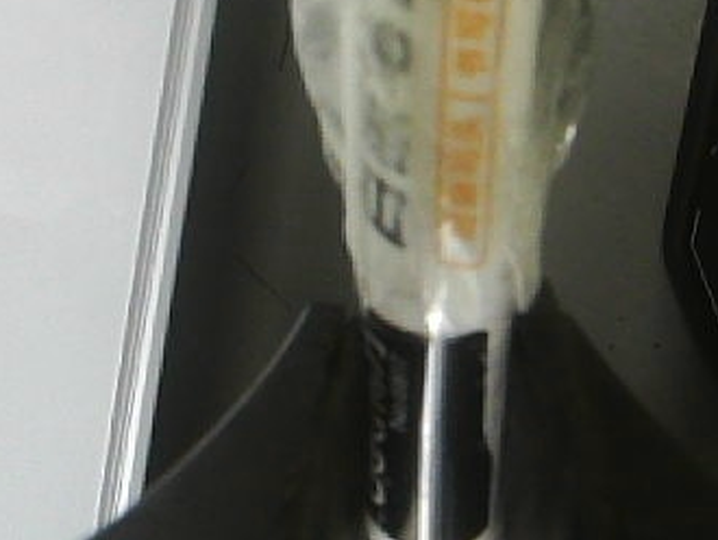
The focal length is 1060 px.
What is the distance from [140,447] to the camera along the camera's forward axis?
43.2 cm

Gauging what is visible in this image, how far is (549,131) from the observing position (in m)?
0.099

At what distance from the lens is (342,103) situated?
0.096 meters

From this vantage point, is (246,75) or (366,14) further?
(246,75)

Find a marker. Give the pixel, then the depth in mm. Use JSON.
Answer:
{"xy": [436, 325], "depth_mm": 106}

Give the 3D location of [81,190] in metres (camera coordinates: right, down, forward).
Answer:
(-0.097, -0.028, 0.383)

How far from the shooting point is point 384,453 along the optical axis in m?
0.118

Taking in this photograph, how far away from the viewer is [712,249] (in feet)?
3.001

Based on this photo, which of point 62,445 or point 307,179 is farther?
point 307,179

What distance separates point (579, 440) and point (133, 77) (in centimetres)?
32.4

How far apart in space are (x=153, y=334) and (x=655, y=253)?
718 mm

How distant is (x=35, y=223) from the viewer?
1.225 ft

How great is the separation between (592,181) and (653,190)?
0.060 m

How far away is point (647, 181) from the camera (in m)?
1.028

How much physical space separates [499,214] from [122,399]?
34.2 centimetres

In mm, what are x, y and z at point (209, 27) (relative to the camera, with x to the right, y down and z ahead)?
(-57, -92, 404)

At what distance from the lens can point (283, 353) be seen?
11.1 cm

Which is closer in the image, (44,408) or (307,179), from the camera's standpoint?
(44,408)
